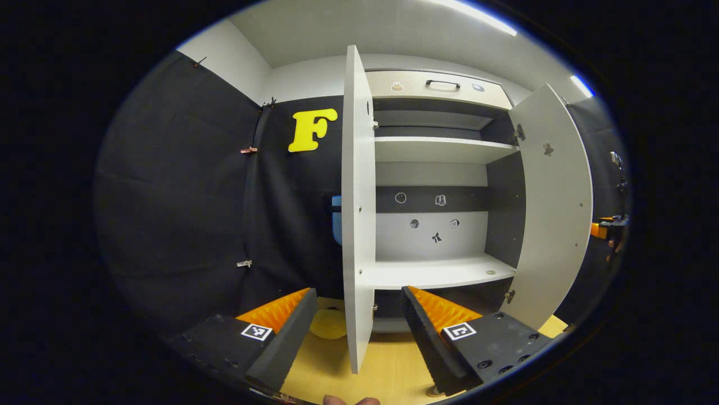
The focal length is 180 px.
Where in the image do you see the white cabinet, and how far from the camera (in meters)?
(438,275), 0.492 meters

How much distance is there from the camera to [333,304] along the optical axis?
2.915 ft

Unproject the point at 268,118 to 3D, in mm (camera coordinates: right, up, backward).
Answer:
(-596, 648, -955)

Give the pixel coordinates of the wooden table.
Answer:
[387, 365]

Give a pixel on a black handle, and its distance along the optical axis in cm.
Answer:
(442,84), 41.8 cm

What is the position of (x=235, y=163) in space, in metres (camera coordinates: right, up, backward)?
(-0.663, 0.255, -0.780)

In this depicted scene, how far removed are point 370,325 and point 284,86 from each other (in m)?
1.669

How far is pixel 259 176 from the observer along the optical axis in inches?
36.24

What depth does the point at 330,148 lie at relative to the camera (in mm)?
986

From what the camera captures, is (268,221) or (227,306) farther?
(268,221)

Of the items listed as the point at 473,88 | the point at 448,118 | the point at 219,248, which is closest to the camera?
the point at 473,88

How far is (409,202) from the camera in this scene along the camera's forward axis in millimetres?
699

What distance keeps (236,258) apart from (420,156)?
101.7cm

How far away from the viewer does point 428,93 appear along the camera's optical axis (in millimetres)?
429

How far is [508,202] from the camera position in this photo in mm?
480

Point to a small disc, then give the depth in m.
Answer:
(490, 272), 0.434 m

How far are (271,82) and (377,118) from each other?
1.183m

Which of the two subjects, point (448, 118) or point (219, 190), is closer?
point (448, 118)

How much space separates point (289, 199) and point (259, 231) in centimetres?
27.4

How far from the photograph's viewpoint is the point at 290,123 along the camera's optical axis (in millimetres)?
972

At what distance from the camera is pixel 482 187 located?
0.645 m
